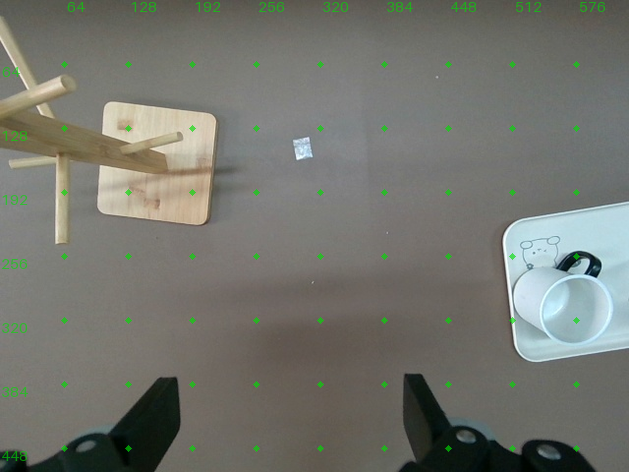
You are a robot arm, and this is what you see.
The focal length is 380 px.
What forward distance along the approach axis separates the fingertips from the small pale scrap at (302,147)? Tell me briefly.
The small pale scrap at (302,147): 0.40 meters.
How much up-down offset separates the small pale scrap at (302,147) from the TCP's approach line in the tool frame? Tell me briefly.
About 0.16 meters up.
